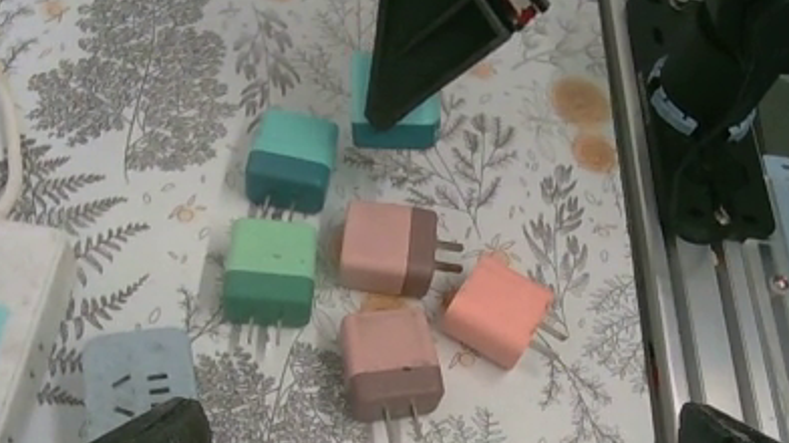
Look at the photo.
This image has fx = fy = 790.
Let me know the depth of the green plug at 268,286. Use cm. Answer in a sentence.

The estimated depth of the green plug at 268,286 from the camera is 36 centimetres.

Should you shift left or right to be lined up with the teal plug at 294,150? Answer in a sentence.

To grasp the teal plug at 294,150, the jaws have to slide left.

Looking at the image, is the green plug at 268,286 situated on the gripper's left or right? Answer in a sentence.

To reach the green plug at 268,286, the hand has to go left.

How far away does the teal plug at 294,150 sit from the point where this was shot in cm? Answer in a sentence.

From where the picture was taken, the teal plug at 294,150 is about 40 centimetres away.

